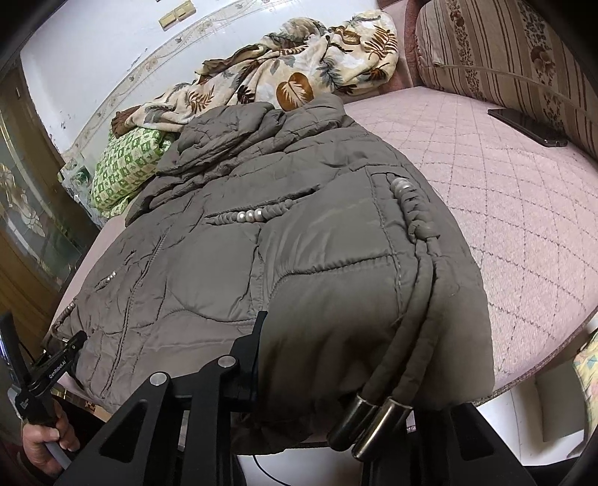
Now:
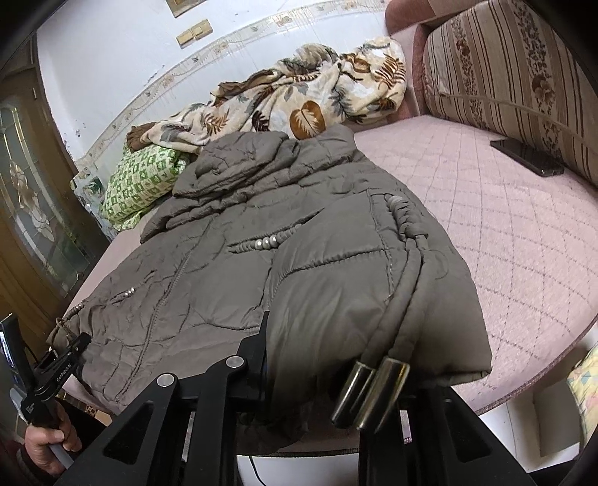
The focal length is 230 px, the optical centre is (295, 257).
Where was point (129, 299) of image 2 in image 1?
[109, 284]
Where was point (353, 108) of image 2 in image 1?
[342, 79]
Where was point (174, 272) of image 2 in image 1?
[152, 251]
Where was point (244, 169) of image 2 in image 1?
[226, 140]
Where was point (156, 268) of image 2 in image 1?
[136, 249]
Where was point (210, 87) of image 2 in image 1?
[194, 66]
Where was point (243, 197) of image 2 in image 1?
[226, 169]
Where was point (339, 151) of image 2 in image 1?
[327, 117]
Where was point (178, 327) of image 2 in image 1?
[156, 312]
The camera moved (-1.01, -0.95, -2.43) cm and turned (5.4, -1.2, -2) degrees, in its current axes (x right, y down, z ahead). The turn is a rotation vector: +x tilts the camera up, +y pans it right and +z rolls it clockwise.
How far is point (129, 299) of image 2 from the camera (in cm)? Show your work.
Match in image 1: (109, 284)
Lens distortion: too large to triangulate
Depth ≈ 25.5 cm
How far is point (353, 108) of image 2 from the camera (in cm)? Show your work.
Match in image 1: (342, 79)
Lens distortion: too large to triangulate
Depth ≈ 53.8 cm
